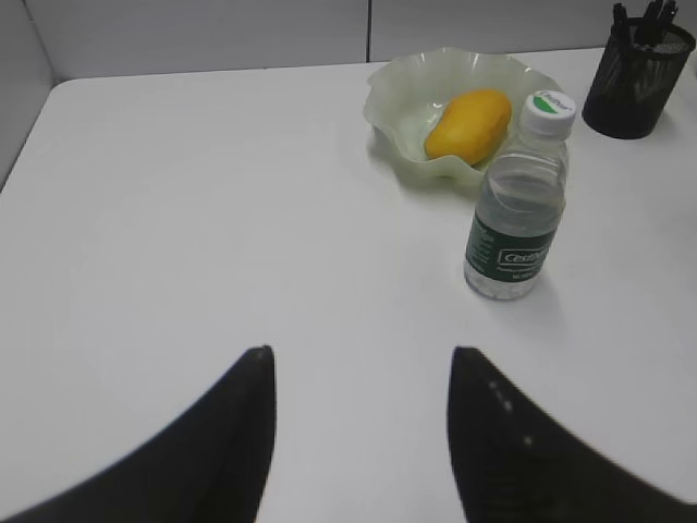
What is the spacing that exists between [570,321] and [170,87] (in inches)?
20.43

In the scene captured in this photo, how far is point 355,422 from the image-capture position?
0.361 metres

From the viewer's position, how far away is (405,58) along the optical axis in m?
0.601

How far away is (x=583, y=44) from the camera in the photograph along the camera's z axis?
73.7cm

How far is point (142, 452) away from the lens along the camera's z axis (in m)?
0.078

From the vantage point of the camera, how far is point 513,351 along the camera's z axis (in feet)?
1.311

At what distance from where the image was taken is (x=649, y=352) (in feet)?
1.313

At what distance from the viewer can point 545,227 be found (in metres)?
0.374

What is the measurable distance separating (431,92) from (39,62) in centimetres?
45.5

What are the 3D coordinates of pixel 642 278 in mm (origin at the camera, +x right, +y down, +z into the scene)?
(244, 30, 449)

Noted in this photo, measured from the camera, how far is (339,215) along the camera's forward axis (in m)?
0.501

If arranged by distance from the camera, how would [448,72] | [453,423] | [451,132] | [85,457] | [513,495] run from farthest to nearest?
[448,72]
[451,132]
[85,457]
[453,423]
[513,495]

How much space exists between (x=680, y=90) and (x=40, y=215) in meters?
0.720

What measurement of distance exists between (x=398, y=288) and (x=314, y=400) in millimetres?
119

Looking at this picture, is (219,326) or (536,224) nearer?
(536,224)

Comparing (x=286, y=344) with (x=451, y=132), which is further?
(x=451, y=132)

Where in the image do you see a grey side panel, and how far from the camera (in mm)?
(17, 99), 570 mm

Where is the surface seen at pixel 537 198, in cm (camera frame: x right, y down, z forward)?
(12.6, -2.9, 35.8)
